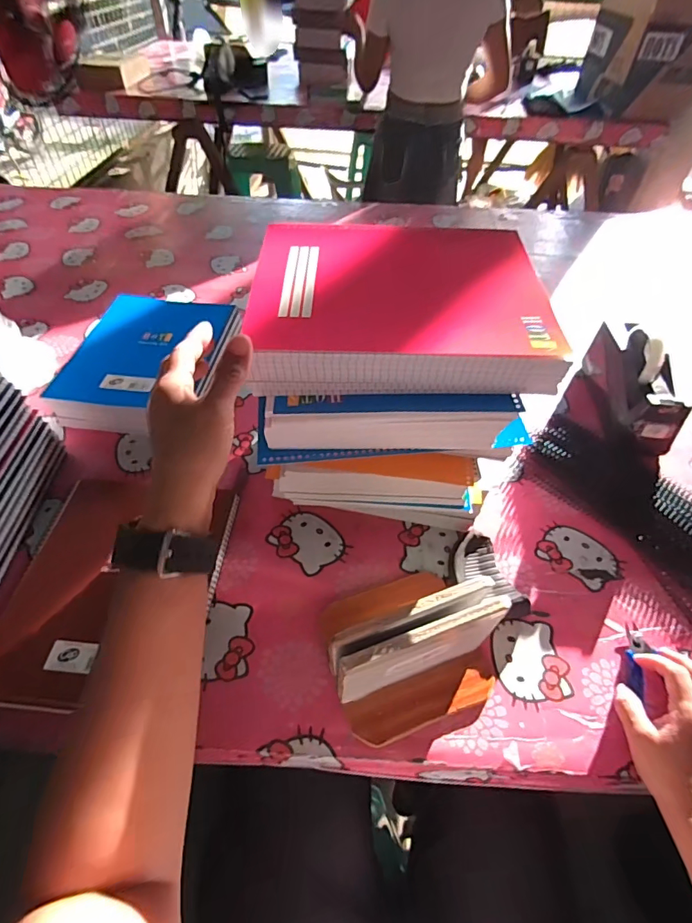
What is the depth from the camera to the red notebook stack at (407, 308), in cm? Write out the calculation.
Edges: (243, 316), (557, 318)
Real size across the view ~ 28.1 cm
Size in the image = sqrt((557 - 243)**2 + (318 - 316)**2) = 314 px
Focal length ~ 450 px
Depth = focal length * real size / size in the image = 450 * 28.1 / 314 = 40.3 cm
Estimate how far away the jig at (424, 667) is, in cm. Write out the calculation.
Edges: (324, 616), (506, 616)
Real size across the view ~ 16.8 cm
Size in the image = 506 - 324 = 182 px
Depth = focal length * real size / size in the image = 450 * 16.8 / 182 = 41.5 cm
